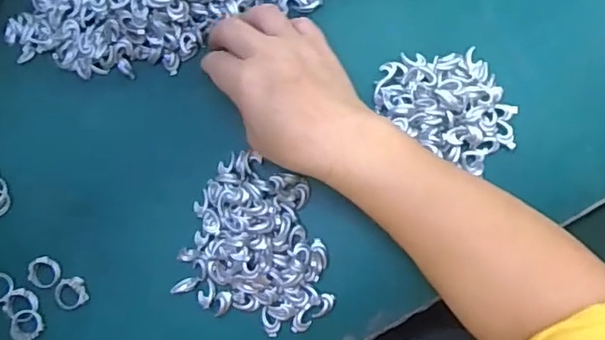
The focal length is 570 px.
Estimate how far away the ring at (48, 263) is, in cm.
41.8
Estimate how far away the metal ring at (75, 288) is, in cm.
41.5
